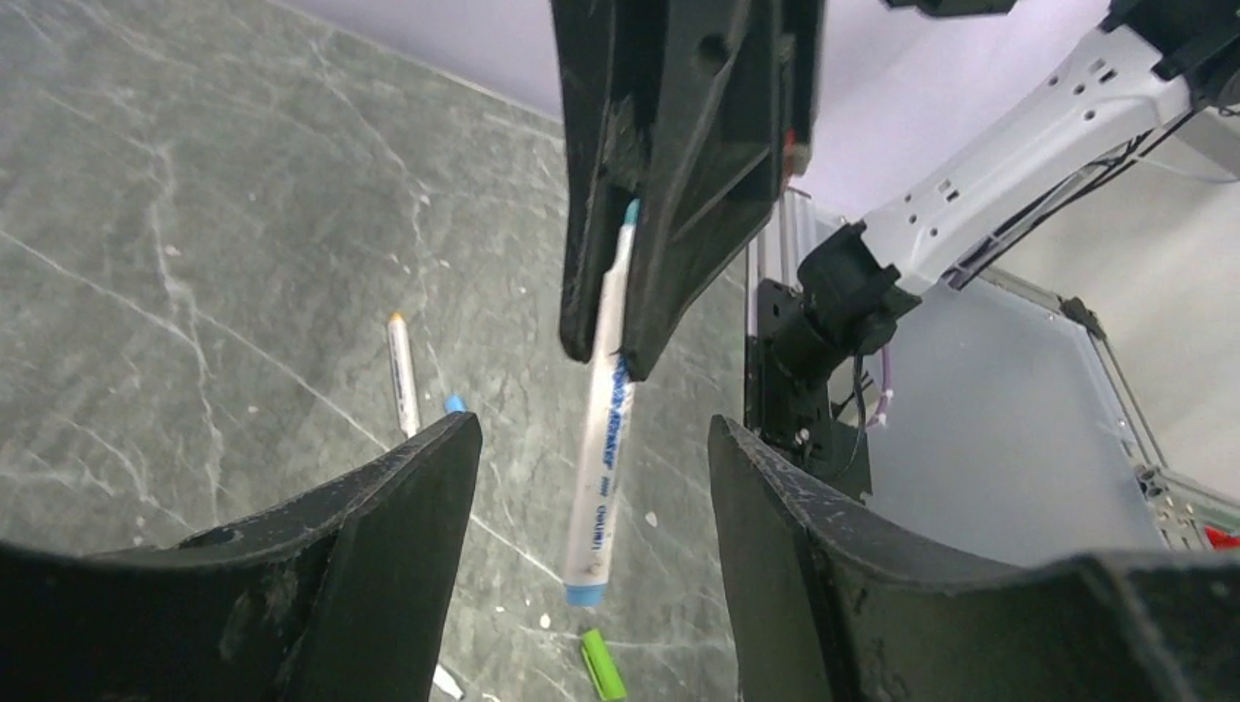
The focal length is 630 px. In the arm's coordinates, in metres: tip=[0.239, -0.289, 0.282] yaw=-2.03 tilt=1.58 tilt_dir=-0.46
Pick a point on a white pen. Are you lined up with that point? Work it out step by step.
White pen: at (591, 522)
Spot straight below the gripper: (567, 473)
Error right in the image ≈ 0.010 m
Error up in the image ≈ -0.009 m
Image right, in the arm's axes = (cos(yaw), sin(yaw)) = (cos(-2.03), sin(-2.03)) = (-0.443, -0.896)
Image up, in the arm's axes = (-sin(yaw), cos(yaw)) = (0.896, -0.443)
Move = error right × image right + error up × image up = 0.010 × (-0.443, -0.896) + (-0.009) × (0.896, -0.443) = (-0.012, -0.005) m
New position = tip + move = (0.239, -0.289) + (-0.012, -0.005) = (0.227, -0.294) m
Length of the move = √((-0.012)² + (-0.005)²) = 0.013 m
Lined up (within 0.02 m)? 0.013 < 0.02, so yes
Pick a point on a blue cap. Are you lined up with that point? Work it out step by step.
Blue cap: at (582, 595)
Spot straight below the gripper: (567, 473)
Error right in the image ≈ 0.012 m
Error up in the image ≈ -0.023 m
Image right, in the arm's axes = (cos(yaw), sin(yaw)) = (cos(-2.03), sin(-2.03)) = (-0.443, -0.896)
Image up, in the arm's axes = (-sin(yaw), cos(yaw)) = (0.896, -0.443)
Move = error right × image right + error up × image up = 0.012 × (-0.443, -0.896) + (-0.023) × (0.896, -0.443) = (-0.026, -0.001) m
New position = tip + move = (0.239, -0.289) + (-0.026, -0.001) = (0.213, -0.290) m
Length of the move = √((-0.026)² + (-0.001)²) = 0.026 m
Lined up (within 0.02 m)? 0.026 ≥ 0.02, so no
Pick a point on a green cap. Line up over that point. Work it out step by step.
Green cap: at (595, 657)
Spot straight below the gripper: (567, 473)
Error right in the image ≈ 0.082 m
Error up in the image ≈ 0.018 m (measured parallel to the ground, though from here the point appears below the landing spot)
Image right, in the arm's axes = (cos(yaw), sin(yaw)) = (cos(-2.03), sin(-2.03)) = (-0.443, -0.896)
Image up, in the arm's axes = (-sin(yaw), cos(yaw)) = (0.896, -0.443)
Move = error right × image right + error up × image up = 0.082 × (-0.443, -0.896) + 0.018 × (0.896, -0.443) = (-0.020, -0.081) m
New position = tip + move = (0.239, -0.289) + (-0.020, -0.081) = (0.219, -0.370) m
Length of the move = √((-0.020)² + (-0.081)²) = 0.083 m
Lined up to begin with (within 0.02 m)? 0.083 ≥ 0.02, so no
